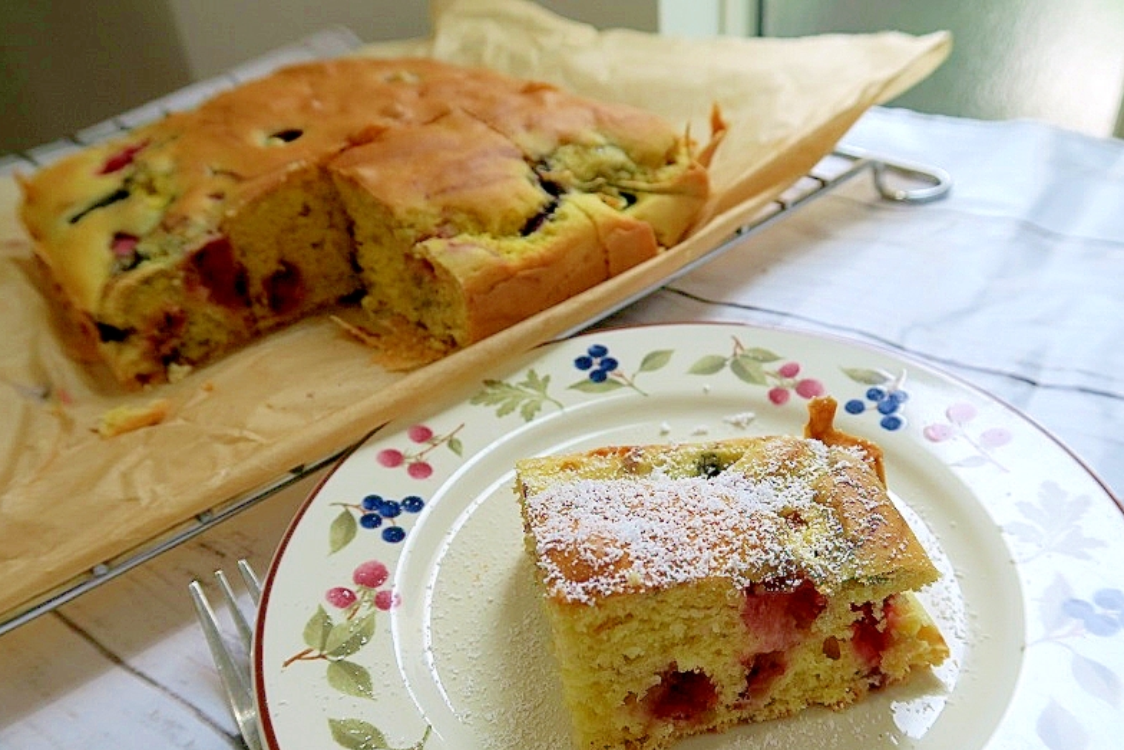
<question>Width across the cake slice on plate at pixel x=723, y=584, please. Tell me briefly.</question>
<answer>8.3cm, roughly.</answer>
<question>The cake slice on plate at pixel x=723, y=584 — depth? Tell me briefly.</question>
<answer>Around 29.6cm.</answer>
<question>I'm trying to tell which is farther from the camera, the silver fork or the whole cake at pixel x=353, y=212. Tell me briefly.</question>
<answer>The whole cake, I'd say.</answer>
